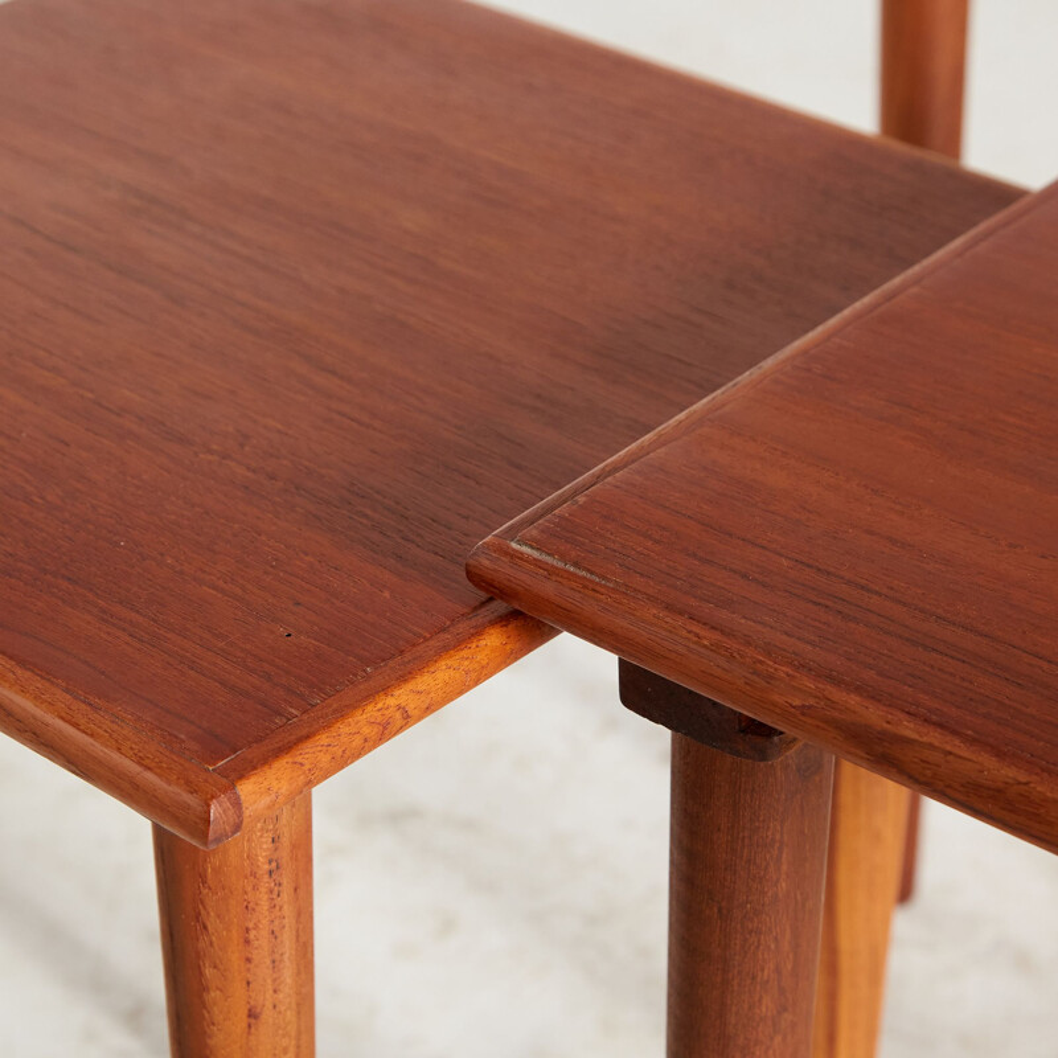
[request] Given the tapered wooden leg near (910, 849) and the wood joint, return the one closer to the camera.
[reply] The wood joint sits closer.
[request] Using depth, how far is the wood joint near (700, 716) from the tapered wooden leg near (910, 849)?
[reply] Just about 43.0 cm.
